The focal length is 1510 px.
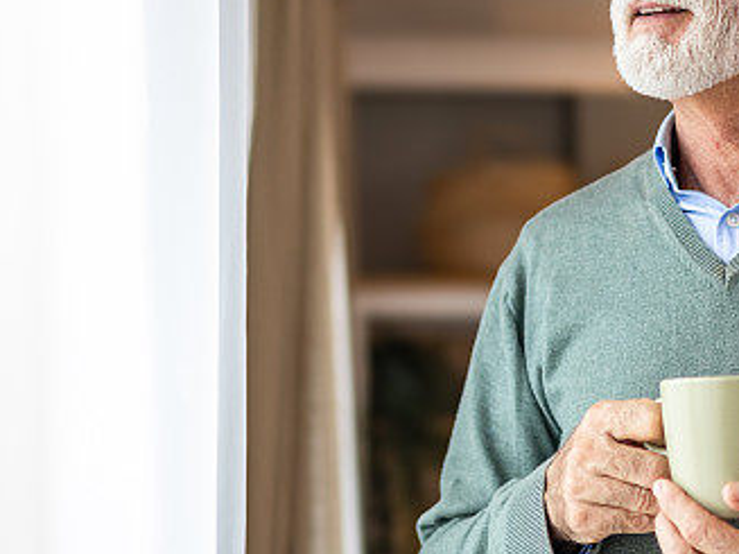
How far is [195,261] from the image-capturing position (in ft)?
3.98

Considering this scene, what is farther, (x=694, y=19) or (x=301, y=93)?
(x=301, y=93)

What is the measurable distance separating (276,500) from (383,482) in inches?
83.5

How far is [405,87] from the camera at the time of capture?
15.0 ft

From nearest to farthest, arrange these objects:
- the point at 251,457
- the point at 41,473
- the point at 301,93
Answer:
the point at 41,473
the point at 251,457
the point at 301,93

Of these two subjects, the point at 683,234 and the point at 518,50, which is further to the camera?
the point at 518,50

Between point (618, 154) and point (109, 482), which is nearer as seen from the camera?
point (109, 482)

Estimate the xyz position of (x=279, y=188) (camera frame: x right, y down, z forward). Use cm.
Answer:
(-12, -12, 211)

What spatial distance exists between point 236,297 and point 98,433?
0.93ft

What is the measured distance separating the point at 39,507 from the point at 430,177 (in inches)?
149

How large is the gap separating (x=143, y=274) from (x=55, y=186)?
0.44 feet

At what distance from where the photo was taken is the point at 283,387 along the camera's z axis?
7.57 ft

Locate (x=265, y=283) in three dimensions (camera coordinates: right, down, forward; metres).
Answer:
(-0.13, 0.01, 1.93)

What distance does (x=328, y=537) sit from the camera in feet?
9.51

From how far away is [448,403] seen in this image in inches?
174

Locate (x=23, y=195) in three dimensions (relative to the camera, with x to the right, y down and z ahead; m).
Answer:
(-0.22, -0.05, 0.99)

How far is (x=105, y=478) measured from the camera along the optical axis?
1.08 meters

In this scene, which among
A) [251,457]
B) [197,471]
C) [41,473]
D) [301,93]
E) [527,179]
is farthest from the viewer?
[527,179]

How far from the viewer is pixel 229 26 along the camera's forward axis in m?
1.38

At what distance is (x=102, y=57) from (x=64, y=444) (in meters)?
0.28

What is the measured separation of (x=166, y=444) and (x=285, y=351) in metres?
1.17

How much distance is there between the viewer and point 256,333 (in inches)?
70.7

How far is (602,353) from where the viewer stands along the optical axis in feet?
3.98
